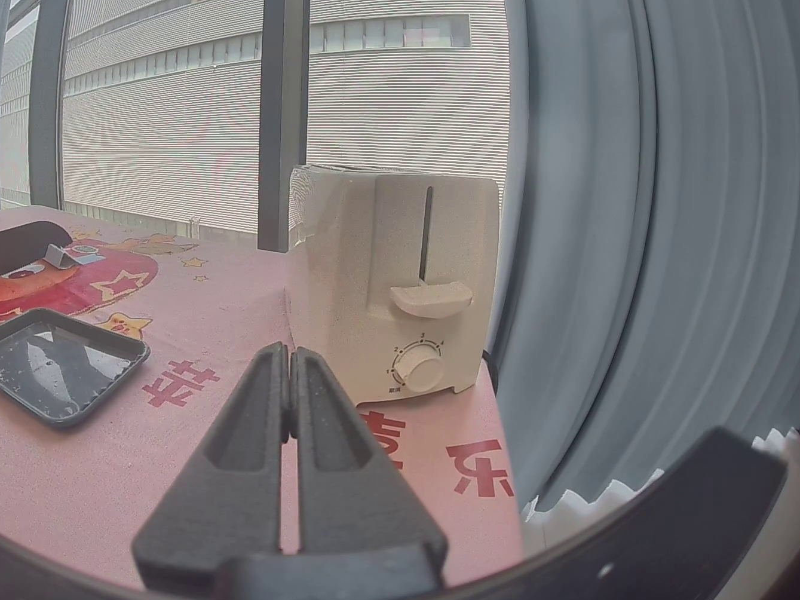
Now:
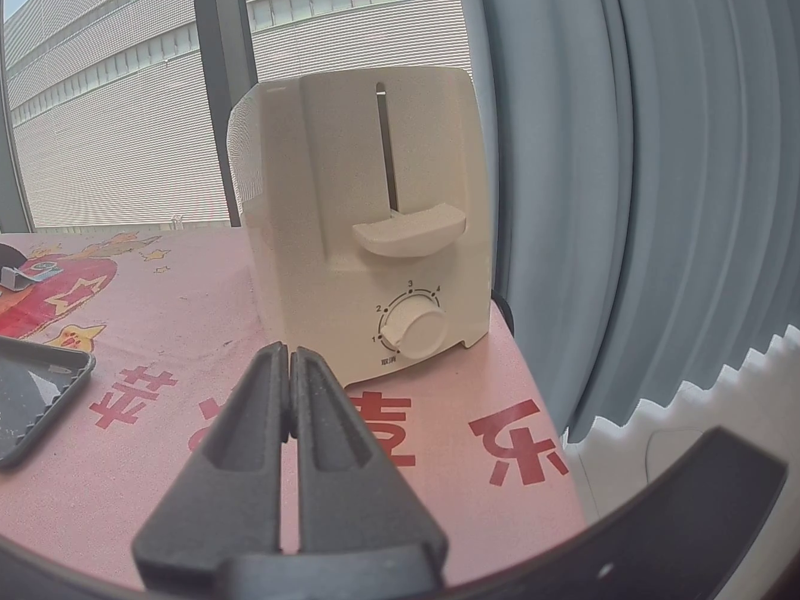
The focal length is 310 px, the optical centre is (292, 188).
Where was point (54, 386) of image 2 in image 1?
[110, 365]
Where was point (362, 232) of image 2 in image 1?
[396, 293]
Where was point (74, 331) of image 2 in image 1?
[123, 319]
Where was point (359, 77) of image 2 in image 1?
[417, 182]
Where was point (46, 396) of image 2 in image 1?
[105, 372]
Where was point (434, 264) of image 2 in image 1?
[442, 324]
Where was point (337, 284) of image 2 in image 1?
[370, 326]
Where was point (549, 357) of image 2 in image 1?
[531, 424]
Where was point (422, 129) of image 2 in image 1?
[454, 224]
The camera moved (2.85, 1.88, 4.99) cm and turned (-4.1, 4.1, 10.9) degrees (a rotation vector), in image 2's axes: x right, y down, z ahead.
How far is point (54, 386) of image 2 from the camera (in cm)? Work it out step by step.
Match in image 1: (110, 365)
Lens distortion: too large to triangulate
Depth by eye ~ 15.3 cm
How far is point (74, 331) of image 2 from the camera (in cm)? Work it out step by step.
Match in image 1: (123, 319)
Lens distortion: too large to triangulate
Depth by eye ~ 22.8 cm
